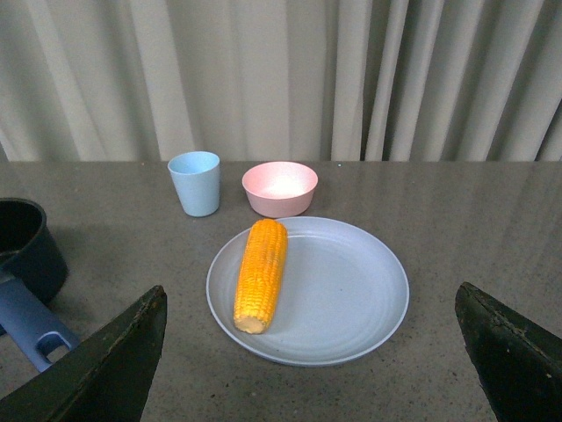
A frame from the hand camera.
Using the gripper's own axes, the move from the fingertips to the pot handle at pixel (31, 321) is 20.7 cm left, 14.1 cm down and 12.0 cm forward.
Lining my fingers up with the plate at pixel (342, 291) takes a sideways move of 6.3 cm right.
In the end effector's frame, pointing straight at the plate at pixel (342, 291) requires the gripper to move down.
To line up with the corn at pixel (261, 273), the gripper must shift left.
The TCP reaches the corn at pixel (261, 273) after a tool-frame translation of 3.0 cm left, 17.3 cm down and 21.8 cm forward.
